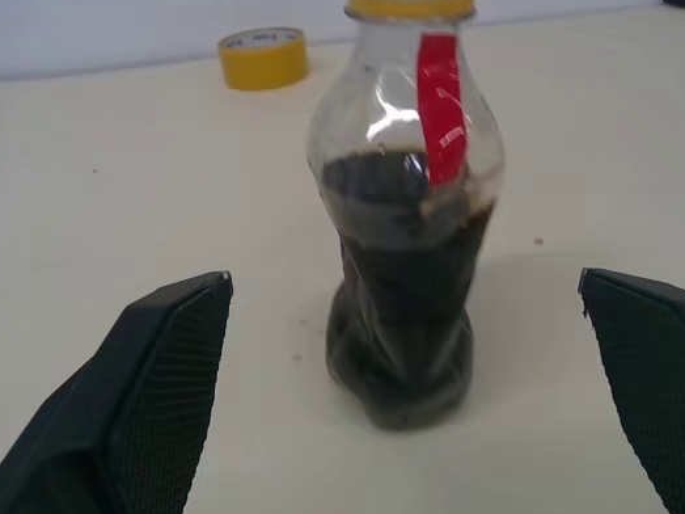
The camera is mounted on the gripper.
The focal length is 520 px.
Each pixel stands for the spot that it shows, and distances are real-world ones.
- How distant is point [662, 296] from point [460, 388]? Reply in plain English.
- Straight line: 117 millimetres.
- what depth is point [662, 296] at
Reply in plain English.
- Maybe 77 millimetres.
- depth check: point [320, 331] vs point [172, 353], which is farther
Reply in plain English.
- That's point [320, 331].
- How much distance separates the camera from point [438, 362]? Reply in plain English.
- 174 millimetres, roughly.
- camera to point [343, 202] distance pls
Reply in plain English.
- It's roughly 142 millimetres from the lens.
